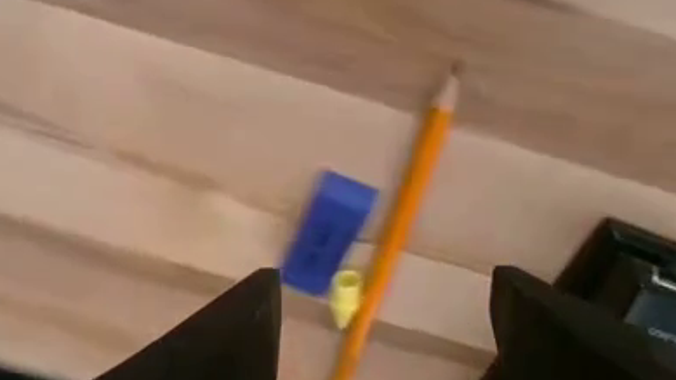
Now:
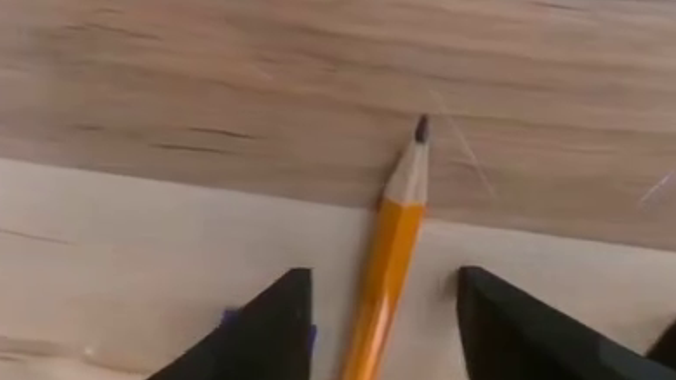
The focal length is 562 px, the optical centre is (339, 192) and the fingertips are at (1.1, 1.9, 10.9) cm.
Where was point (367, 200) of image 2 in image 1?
[417, 108]
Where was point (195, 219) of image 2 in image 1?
[317, 108]
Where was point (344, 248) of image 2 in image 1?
[399, 139]
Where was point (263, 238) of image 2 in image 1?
[352, 128]
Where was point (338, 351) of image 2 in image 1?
[384, 212]
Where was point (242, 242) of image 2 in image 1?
[340, 127]
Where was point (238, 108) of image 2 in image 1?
[355, 43]
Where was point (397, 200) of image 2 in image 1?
[437, 108]
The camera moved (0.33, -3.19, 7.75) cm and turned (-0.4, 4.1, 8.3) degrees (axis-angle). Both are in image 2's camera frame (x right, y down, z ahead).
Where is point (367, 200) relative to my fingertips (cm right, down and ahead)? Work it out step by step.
In image 1: (417, 108)
Lens distortion: small
Corrected for the turn = (417, 108) rotated by (0.4, -4.1, -8.3) degrees = (363, 97)
Disparity in y = 97 - 200 = -103 px
Pixels from centre = 97 - 192 = -95 px
Depth = (focal length · move down - pixels from centre · move ahead) / disparity = (562 · (-3.19) - (-95) · 7.75) / (-103) = (-1792.78 - (-736.25)) / (-103) = -1056.53 / (-103) = 10.3 cm
Right of the camera = (x - centre x) · depth / focal length = (367 - 339) · 10.3 / 562 = 0.5 cm
Down from the camera = (y - centre y) · depth / focal length = (200 - 192) · 10.3 / 562 = 0.1 cm
Offset = (right, down, depth) - fingertips = (0.5, 0.1, 10.3) - (1.1, 1.9, 10.9) = (-0.6, -1.8, -0.6) cm
Would closing now pinch that exact spot? no
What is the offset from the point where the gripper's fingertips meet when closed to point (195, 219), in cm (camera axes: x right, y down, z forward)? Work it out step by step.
In image 1: (317, 108)
Lens distortion: small
Corrected for the turn = (317, 108) rotated by (0.4, -4.1, -8.3) degrees = (264, 110)
Disparity in y = 110 - 219 = -109 px
Pixels from centre = 110 - 192 = -82 px
Depth = (focal length · move down - pixels from centre · move ahead) / disparity = (562 · (-3.19) - (-82) · 7.75) / (-109) = (-1792.78 - (-635.5)) / (-109) = -1157.28 / (-109) = 10.6 cm
Right of the camera = (x - centre x) · depth / focal length = (195 - 339) · 10.6 / 562 = -2.7 cm
Down from the camera = (y - centre y) · depth / focal length = (219 - 192) · 10.6 / 562 = 0.5 cm
Offset = (right, down, depth) - fingertips = (-2.7, 0.5, 10.6) - (1.1, 1.9, 10.9) = (-3.8, -1.4, -0.3) cm
Would closing now pinch that exact spot? maybe
